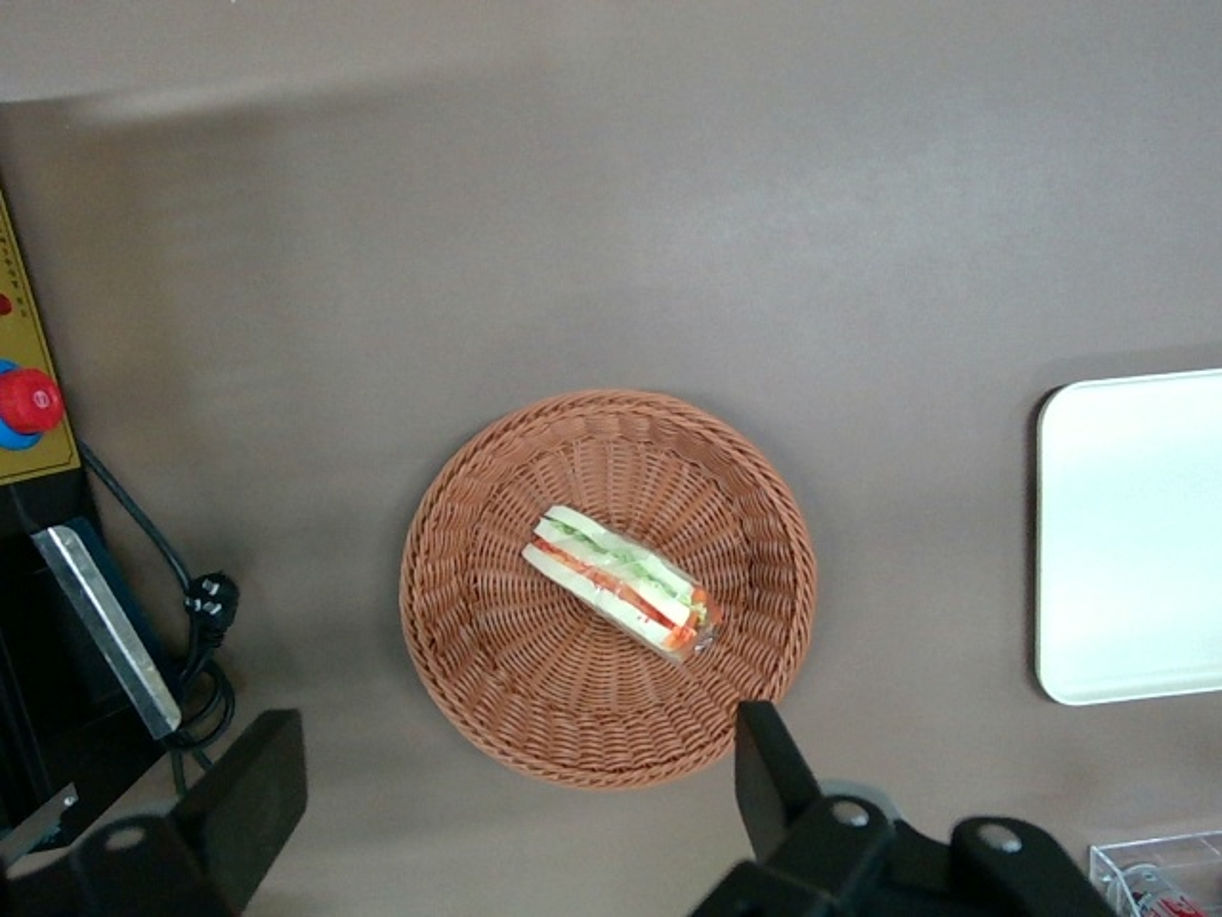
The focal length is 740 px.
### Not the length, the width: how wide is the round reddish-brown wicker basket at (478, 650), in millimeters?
Maybe 296 mm.

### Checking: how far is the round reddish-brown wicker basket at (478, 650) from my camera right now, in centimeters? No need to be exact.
Maybe 56 cm.

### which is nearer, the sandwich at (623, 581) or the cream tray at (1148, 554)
the sandwich

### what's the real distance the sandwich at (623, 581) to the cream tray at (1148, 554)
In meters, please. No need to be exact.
Looks like 0.44 m.

